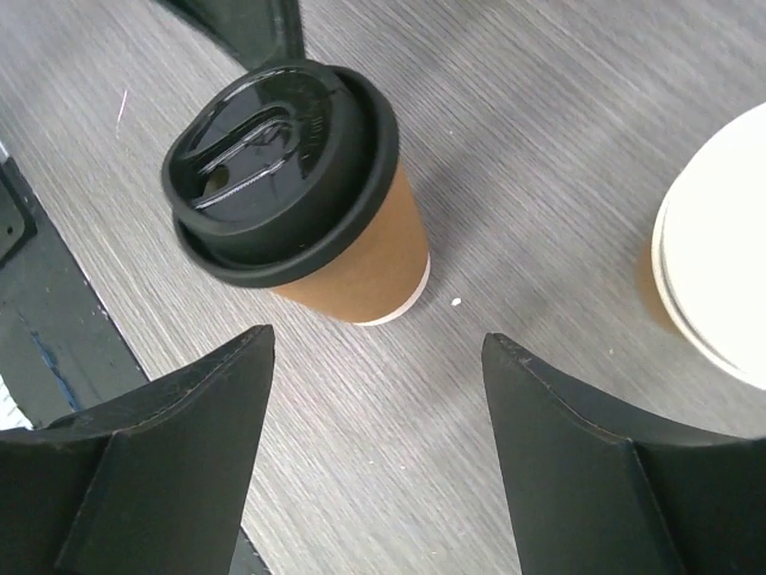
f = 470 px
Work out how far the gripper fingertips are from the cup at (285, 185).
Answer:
0.057 meters
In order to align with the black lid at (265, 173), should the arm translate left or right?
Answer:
Left
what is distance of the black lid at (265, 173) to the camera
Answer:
0.148 meters
